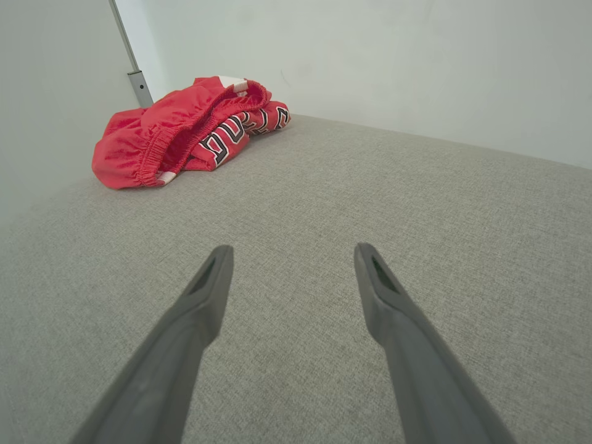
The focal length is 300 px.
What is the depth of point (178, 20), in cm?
83.0
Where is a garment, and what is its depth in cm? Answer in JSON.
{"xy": [165, 139], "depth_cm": 33.0}
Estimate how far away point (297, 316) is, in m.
0.18
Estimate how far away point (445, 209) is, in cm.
22.8
